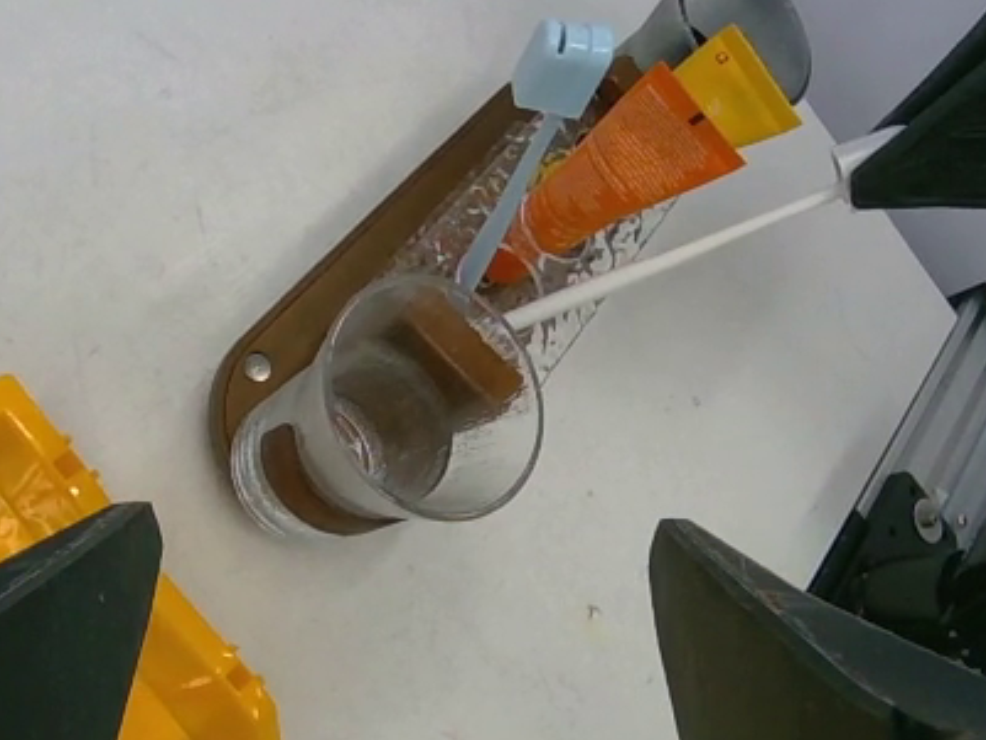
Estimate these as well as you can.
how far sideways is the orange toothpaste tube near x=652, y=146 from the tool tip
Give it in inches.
Estimate: 3.2 in to the right.

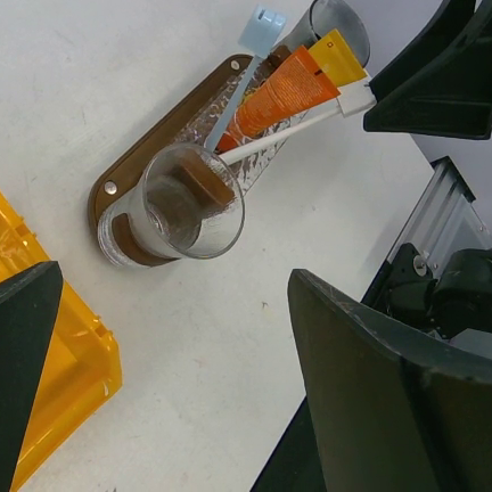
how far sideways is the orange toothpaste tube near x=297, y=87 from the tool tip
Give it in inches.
Estimate: 3.4 in to the right.

